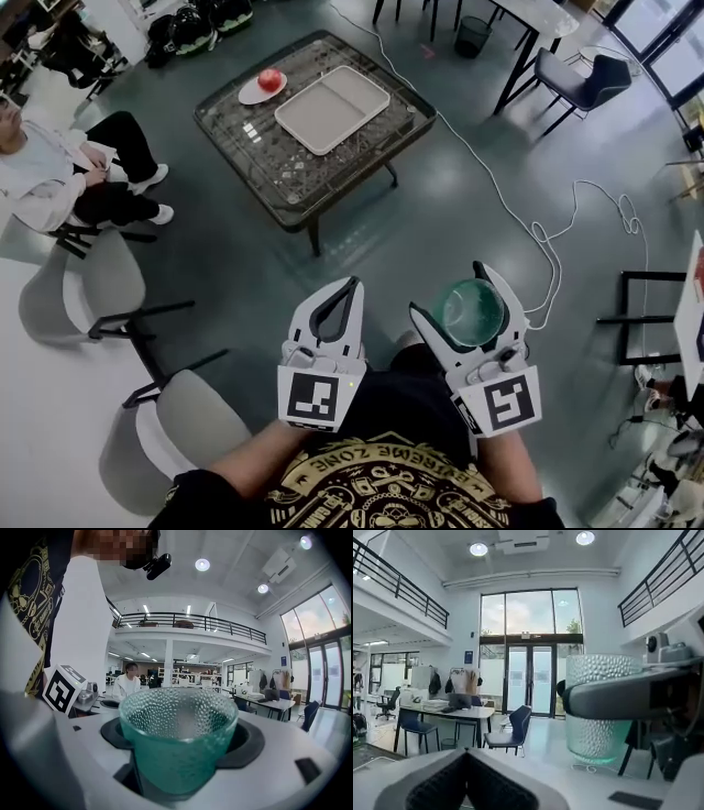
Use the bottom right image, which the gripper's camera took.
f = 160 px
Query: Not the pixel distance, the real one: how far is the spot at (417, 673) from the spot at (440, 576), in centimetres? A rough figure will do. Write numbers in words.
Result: Three hundred fifty-five centimetres
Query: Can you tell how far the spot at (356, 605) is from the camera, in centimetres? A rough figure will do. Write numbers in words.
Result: One hundred fifty-eight centimetres
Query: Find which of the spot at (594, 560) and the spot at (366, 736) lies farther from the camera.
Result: The spot at (594, 560)
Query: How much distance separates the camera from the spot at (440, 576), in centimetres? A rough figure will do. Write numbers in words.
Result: Four hundred fifty-one centimetres
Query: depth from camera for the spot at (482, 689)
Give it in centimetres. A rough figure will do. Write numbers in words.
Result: Five hundred twenty-nine centimetres
